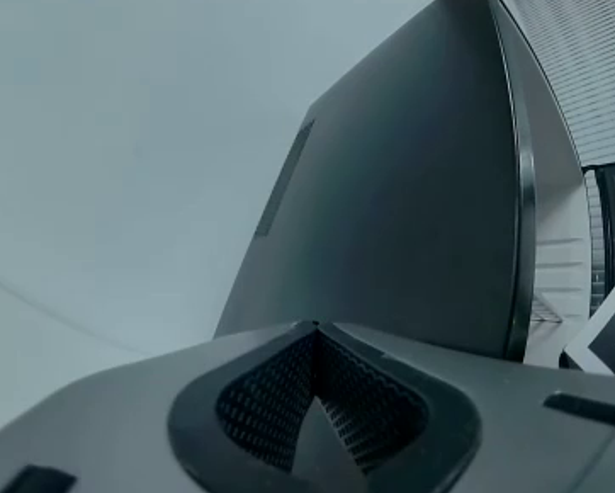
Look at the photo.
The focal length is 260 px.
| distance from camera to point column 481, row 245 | 4in. |
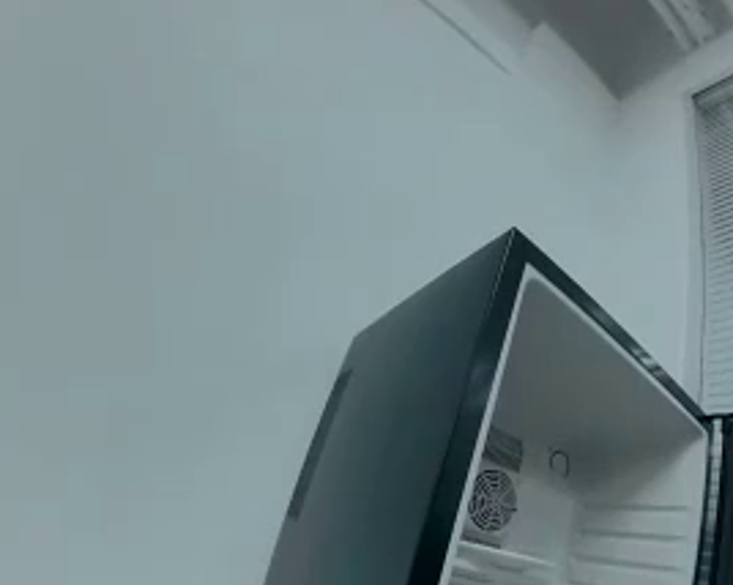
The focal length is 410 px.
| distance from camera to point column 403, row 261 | 28in. |
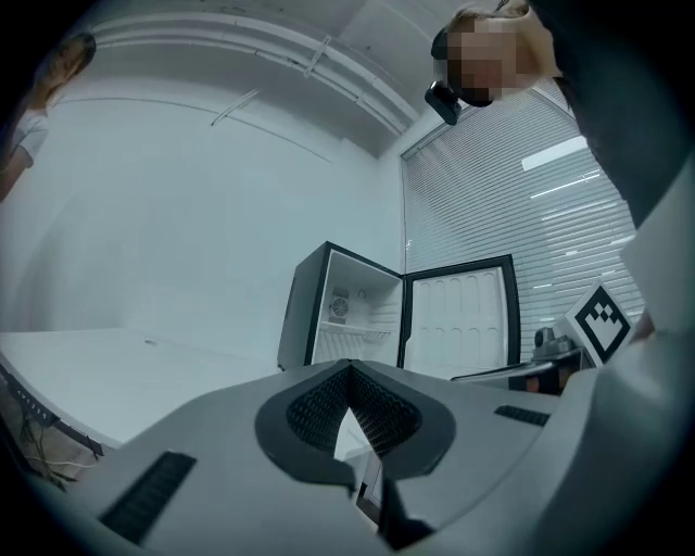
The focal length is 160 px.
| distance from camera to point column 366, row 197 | 48in. |
